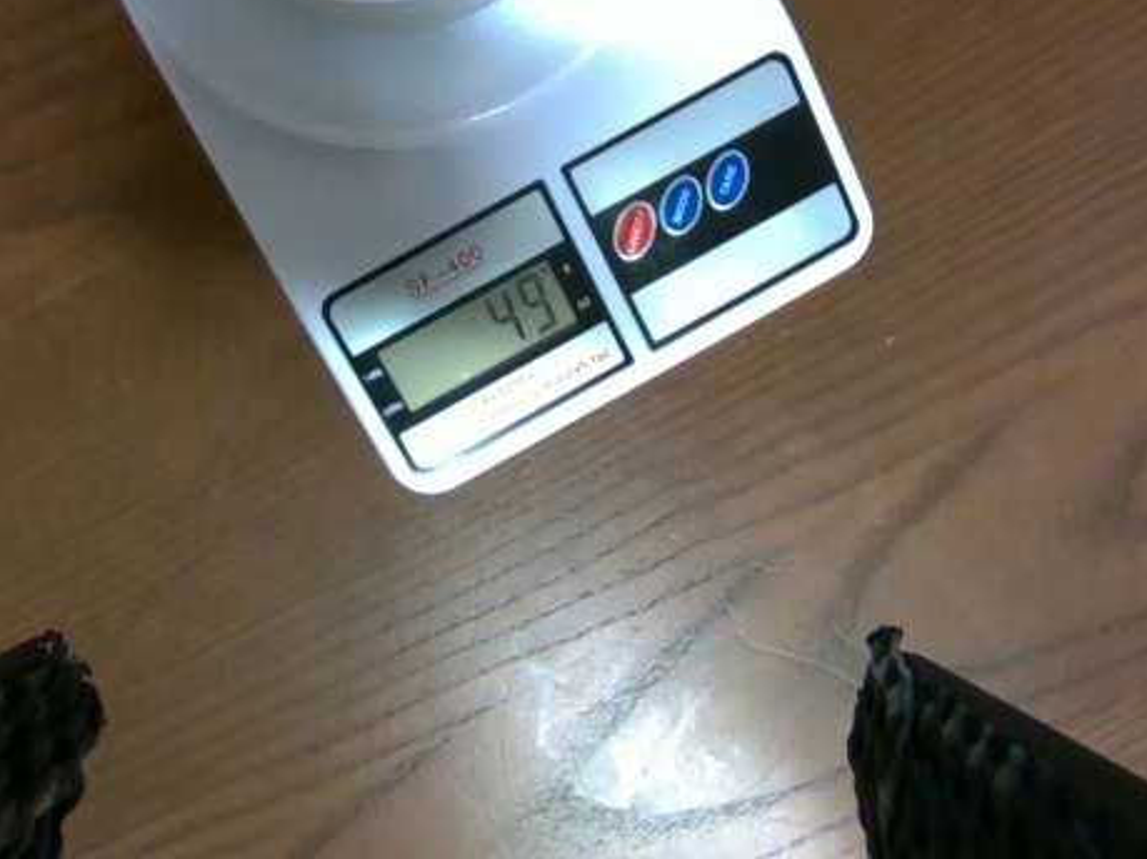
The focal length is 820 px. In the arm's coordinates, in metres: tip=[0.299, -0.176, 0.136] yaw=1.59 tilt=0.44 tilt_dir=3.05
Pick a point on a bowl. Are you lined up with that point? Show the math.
Bowl: pixel (411, 8)
Spot straight below the gripper: (454, 514)
Gap right in the picture ≈ -0.011 m
Gap up in the picture ≈ 0.118 m
Picture right, in the arm's axes = (cos(yaw), sin(yaw)) = (cos(1.59), sin(1.59)) = (-0.019, 1.000)
Picture up, in the arm's axes = (-sin(yaw), cos(yaw)) = (-1.000, -0.019)
Move = gap right × picture right + gap up × picture up = -0.011 × (-0.019, 1.000) + 0.118 × (-1.000, -0.019) = (-0.118, -0.013) m
Goal = tip + move = (0.299, -0.176) + (-0.118, -0.013) = (0.181, -0.189) m
Length of the move = √((-0.118)² + (-0.013)²) = 0.119 m
Lined up (within 0.02 m)? 0.119 ≥ 0.02, so no
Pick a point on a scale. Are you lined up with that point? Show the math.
Scale: pixel (543, 186)
Spot straight below the gripper: (454, 514)
Gap right in the picture ≈ 0.023 m
Gap up in the picture ≈ 0.091 m
Picture right, in the arm's axes = (cos(yaw), sin(yaw)) = (cos(1.59), sin(1.59)) = (-0.019, 1.000)
Picture up, in the arm's axes = (-sin(yaw), cos(yaw)) = (-1.000, -0.019)
Move = gap right × picture right + gap up × picture up = 0.023 × (-0.019, 1.000) + 0.091 × (-1.000, -0.019) = (-0.091, 0.021) m
Goal = tip + move = (0.299, -0.176) + (-0.091, 0.021) = (0.208, -0.155) m
Length of the move = √((-0.091)² + 0.021²) = 0.093 m
Lined up (within 0.02 m)? 0.093 ≥ 0.02, so no
